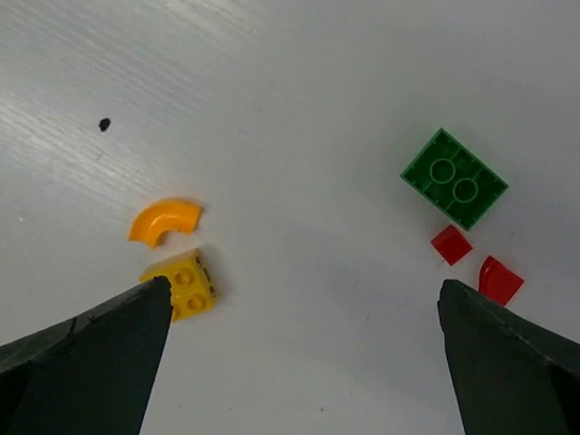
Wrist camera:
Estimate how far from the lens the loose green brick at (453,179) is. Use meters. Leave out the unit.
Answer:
0.244
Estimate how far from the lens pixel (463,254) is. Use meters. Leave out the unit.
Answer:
0.262
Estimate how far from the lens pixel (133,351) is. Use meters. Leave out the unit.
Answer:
0.123
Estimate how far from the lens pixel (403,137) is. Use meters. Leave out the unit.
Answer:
0.257
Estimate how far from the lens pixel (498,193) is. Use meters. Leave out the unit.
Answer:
0.240
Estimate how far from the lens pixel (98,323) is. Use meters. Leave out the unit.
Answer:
0.107
